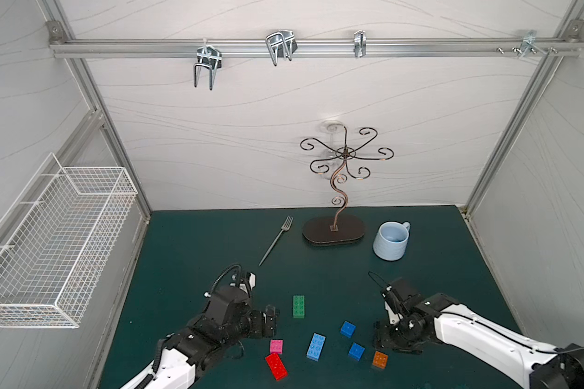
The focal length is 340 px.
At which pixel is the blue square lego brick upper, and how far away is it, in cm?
(348, 328), 92.6 cm
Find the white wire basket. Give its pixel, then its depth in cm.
(40, 267), 68.8 cm
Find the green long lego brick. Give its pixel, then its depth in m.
(298, 301), 0.984 m
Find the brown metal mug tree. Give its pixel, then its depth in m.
(326, 230), 1.168 m
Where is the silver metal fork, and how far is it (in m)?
(287, 223), 1.193 m
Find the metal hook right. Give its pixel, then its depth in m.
(529, 42), 0.786 m
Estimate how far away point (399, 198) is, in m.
1.21
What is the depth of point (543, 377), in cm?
43.5
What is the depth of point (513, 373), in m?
0.49
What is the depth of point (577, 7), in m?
0.77
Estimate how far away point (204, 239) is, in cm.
113.8
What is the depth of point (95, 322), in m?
0.95
